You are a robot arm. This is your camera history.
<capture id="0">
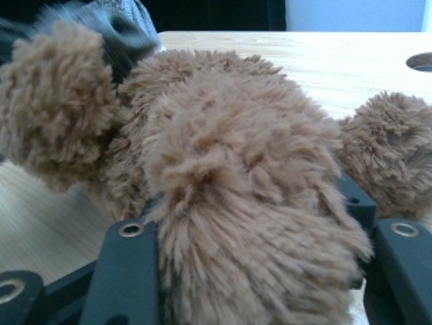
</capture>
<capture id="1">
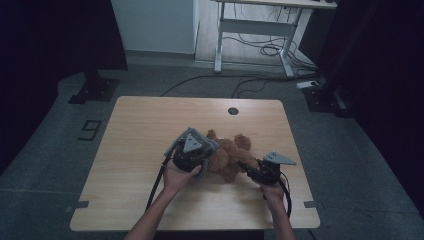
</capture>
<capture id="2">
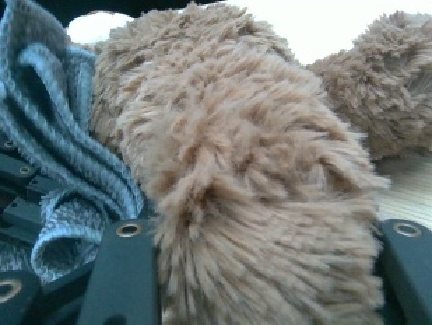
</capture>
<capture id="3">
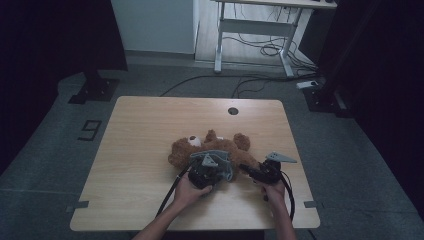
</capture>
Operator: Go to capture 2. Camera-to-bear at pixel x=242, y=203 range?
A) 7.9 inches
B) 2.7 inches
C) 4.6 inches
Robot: B
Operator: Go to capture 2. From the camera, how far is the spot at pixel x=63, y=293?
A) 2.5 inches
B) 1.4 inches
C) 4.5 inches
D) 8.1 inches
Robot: A
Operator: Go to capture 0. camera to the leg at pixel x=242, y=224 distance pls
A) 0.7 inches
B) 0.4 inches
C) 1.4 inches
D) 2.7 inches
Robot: D
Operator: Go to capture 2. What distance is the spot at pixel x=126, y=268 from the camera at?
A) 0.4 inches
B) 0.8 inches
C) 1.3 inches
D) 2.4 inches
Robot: D
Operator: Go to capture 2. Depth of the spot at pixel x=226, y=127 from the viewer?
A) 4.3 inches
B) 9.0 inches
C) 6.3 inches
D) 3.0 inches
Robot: D
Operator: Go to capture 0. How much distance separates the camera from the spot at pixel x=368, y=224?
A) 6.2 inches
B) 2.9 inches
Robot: B
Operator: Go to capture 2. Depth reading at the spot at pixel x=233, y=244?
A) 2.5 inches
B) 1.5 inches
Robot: A
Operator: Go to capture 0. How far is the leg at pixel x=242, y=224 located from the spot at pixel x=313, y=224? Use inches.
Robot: 0.6 inches
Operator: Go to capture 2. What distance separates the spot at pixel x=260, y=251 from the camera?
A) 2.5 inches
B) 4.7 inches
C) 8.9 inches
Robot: A
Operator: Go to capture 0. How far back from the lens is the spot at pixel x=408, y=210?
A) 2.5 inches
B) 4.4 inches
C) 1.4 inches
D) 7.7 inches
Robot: D
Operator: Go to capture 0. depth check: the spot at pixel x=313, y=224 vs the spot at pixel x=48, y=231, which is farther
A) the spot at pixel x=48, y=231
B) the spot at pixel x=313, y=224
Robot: A
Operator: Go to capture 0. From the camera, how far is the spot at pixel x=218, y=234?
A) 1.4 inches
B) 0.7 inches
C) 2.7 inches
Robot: C
